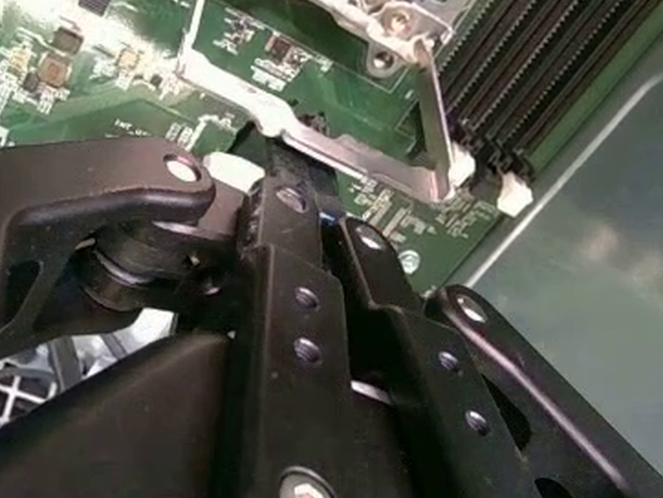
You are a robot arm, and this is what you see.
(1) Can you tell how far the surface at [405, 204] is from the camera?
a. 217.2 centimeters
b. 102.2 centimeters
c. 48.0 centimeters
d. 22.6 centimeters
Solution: d. 22.6 centimeters
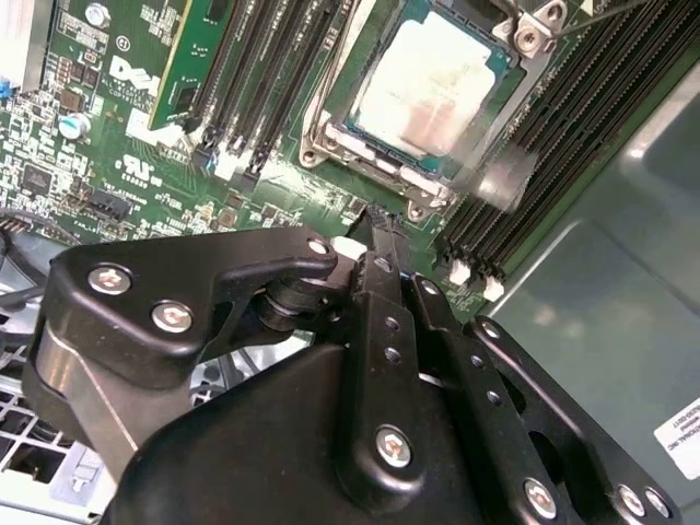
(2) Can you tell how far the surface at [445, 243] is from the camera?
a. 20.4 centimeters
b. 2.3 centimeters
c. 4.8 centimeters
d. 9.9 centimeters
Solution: a. 20.4 centimeters
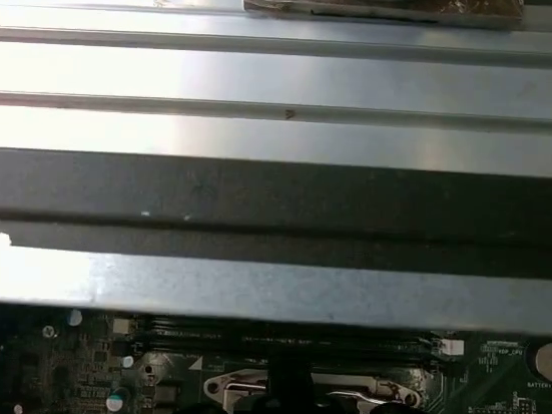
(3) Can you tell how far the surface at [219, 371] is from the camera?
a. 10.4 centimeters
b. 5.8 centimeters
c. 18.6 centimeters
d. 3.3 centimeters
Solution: c. 18.6 centimeters
